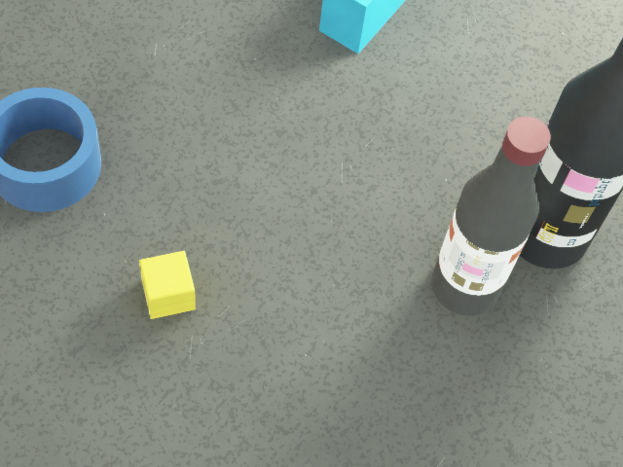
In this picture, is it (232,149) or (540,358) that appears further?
(232,149)

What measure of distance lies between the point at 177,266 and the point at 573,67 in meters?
0.446

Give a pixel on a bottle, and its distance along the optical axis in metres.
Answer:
(492, 223), 0.858 metres

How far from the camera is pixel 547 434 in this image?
938mm

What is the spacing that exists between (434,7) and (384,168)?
0.654ft

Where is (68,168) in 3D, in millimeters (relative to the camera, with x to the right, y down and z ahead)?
(-204, -54, 971)

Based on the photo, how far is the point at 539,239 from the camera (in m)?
0.979

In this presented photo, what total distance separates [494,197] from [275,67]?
0.331 m

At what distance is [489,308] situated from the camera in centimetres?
98.8

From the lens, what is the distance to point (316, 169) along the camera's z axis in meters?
1.045

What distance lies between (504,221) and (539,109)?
27.5cm

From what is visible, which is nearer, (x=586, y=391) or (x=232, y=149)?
(x=586, y=391)

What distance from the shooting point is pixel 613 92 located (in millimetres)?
824

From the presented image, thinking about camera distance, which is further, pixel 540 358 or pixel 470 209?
pixel 540 358

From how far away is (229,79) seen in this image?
108.7 cm

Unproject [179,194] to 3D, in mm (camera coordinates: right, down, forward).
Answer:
(-116, -35, 1022)

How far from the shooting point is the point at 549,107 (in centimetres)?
109.8

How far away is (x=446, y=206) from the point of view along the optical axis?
3.399ft

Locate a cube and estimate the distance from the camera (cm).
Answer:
(167, 284), 93.7 cm
